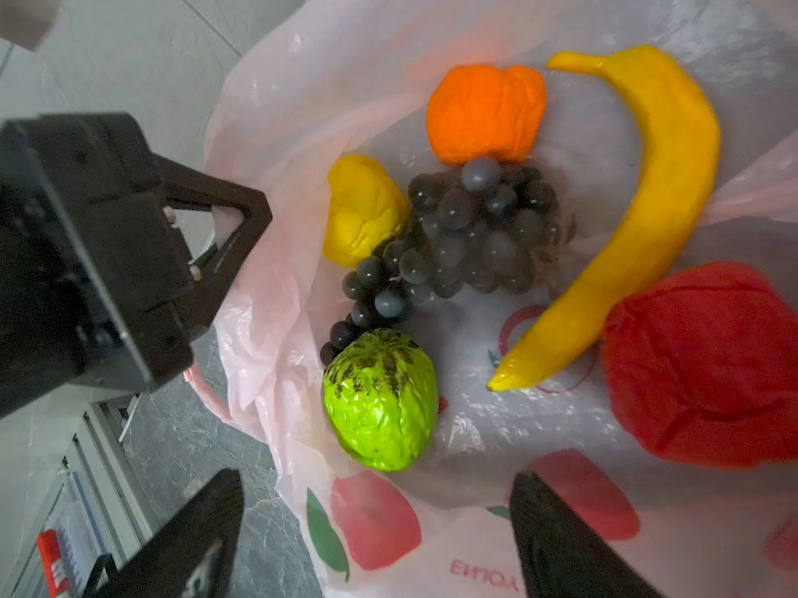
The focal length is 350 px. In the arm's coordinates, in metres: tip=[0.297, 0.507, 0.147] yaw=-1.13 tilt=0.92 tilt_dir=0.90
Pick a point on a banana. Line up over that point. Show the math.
Banana: at (657, 188)
Where the gripper would land: (488, 445)
Error right in the picture ≈ 0.097 m
Error up in the picture ≈ 0.110 m
Picture right, in the arm's axes = (cos(yaw), sin(yaw)) = (cos(-1.13), sin(-1.13)) = (0.427, -0.904)
Picture up, in the arm's axes = (-sin(yaw), cos(yaw)) = (0.904, 0.427)
Move = error right × picture right + error up × picture up = 0.097 × (0.427, -0.904) + 0.110 × (0.904, 0.427) = (0.141, -0.041) m
Goal = tip + move = (0.297, 0.507) + (0.141, -0.041) = (0.438, 0.466) m
Distance to move = √(0.141² + (-0.041)²) = 0.147 m
Lined up before the move (within 0.02 m)? 0.147 ≥ 0.02, so no
